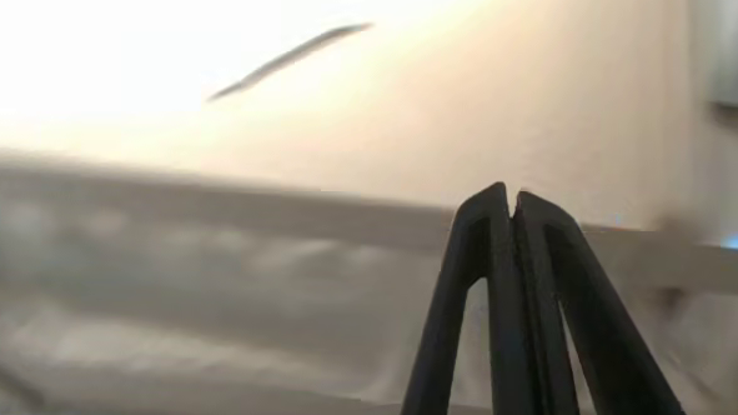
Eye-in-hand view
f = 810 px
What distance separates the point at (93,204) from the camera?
Approx. 25.5in.
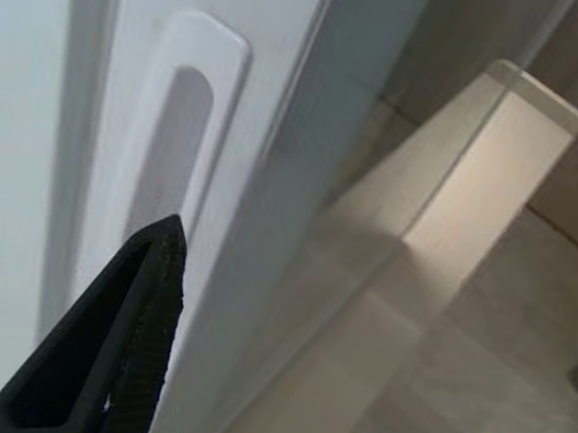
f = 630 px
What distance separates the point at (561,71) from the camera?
Approx. 75.1in.
